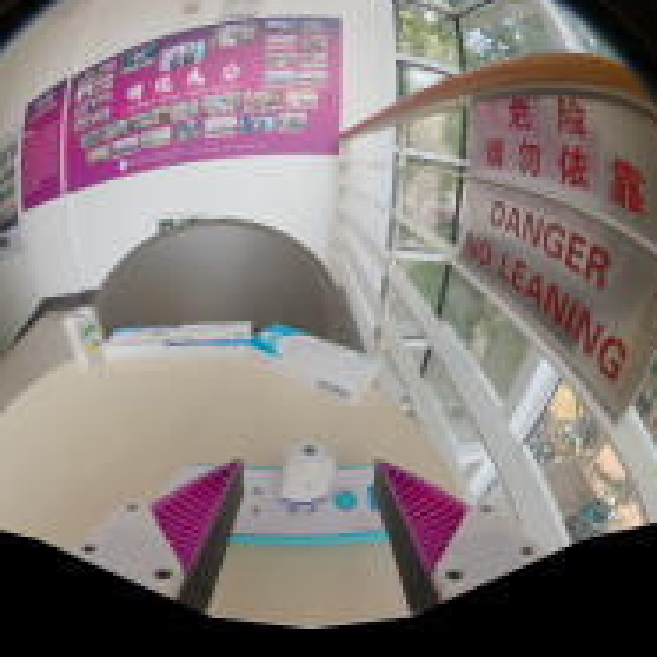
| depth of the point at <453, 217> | 2.2 meters |
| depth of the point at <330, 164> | 1.9 meters |
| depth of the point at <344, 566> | 0.2 meters |
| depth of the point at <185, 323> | 0.9 meters |
